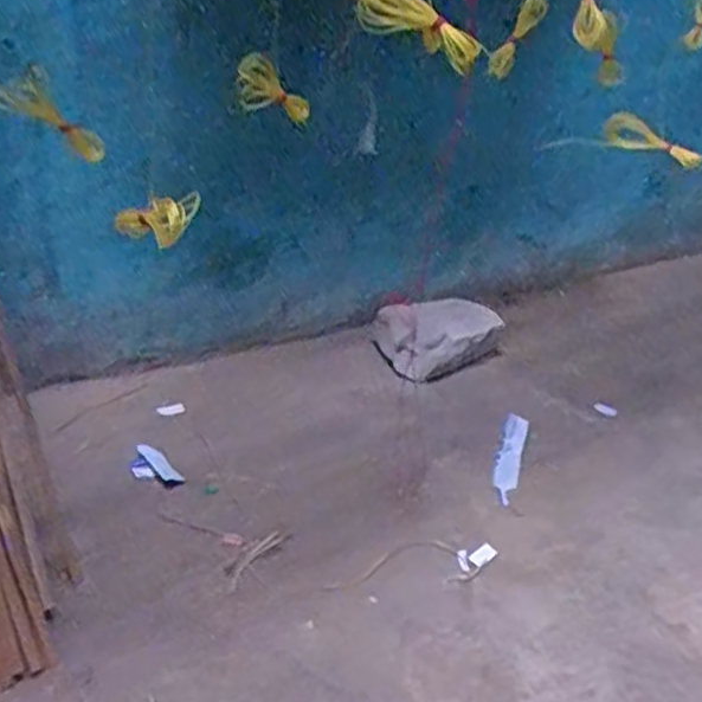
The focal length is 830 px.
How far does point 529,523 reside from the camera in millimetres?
1064

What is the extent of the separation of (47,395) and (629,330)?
3.205ft

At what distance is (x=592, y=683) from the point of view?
84.2cm

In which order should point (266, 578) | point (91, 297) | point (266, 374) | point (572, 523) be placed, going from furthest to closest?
point (266, 374) > point (91, 297) > point (572, 523) > point (266, 578)

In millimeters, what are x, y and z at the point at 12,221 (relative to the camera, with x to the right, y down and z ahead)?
(-398, -152, 985)

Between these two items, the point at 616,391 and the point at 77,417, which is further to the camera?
the point at 616,391

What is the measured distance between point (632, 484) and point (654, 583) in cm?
18.7

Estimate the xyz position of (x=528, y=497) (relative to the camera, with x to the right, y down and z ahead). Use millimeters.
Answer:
(239, 198, 1109)

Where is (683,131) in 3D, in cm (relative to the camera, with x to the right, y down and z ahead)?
(59.4, -39.1, 147.2)

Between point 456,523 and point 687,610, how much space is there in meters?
0.281

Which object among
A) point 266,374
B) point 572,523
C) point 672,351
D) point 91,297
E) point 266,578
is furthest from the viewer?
point 672,351

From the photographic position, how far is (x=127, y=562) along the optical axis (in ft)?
3.064

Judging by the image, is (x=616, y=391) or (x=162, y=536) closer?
(x=162, y=536)

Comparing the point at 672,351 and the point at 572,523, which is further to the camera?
the point at 672,351

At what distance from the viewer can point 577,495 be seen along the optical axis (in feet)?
3.663

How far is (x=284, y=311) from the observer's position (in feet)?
4.367

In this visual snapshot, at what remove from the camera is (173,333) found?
1279 mm

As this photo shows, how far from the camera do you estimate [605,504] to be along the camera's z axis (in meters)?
1.095

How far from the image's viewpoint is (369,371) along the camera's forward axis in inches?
50.11

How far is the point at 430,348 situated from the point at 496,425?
15.7cm

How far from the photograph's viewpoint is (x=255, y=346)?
1.345 meters

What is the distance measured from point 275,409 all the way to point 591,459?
46.5 centimetres

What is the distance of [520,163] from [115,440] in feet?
2.501
